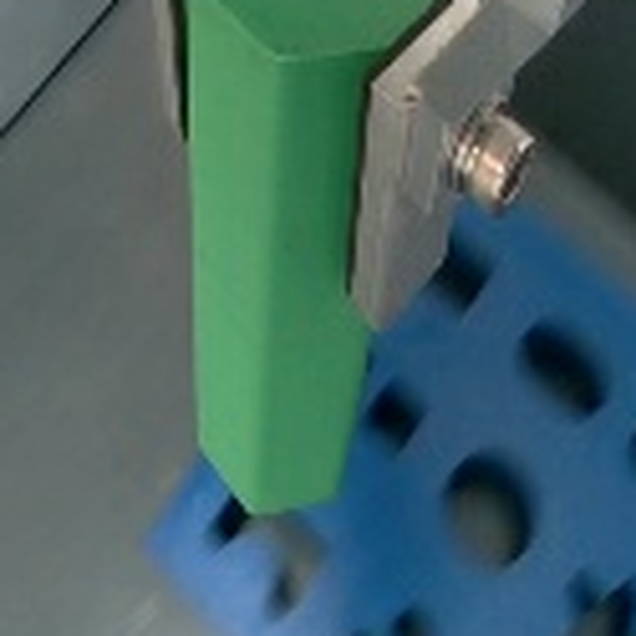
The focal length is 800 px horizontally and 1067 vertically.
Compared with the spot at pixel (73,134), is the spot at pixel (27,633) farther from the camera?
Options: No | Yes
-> No
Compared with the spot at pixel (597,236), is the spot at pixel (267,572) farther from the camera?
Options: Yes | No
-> No
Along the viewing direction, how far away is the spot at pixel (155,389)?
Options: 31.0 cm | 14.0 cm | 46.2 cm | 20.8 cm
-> 46.2 cm
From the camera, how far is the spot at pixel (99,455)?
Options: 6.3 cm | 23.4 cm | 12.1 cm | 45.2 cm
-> 45.2 cm
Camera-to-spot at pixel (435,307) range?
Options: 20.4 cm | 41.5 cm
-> 41.5 cm
